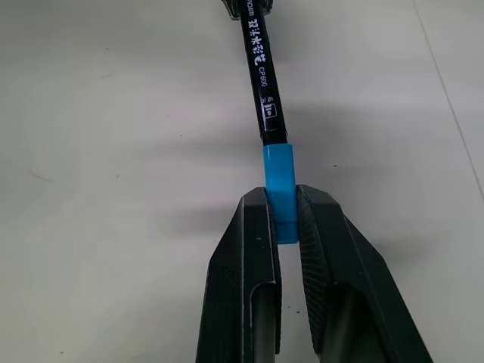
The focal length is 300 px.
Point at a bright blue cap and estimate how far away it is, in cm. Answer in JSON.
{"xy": [277, 155], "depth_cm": 9.9}
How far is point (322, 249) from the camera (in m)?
0.066
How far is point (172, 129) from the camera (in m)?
0.170
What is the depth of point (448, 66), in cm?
23.6
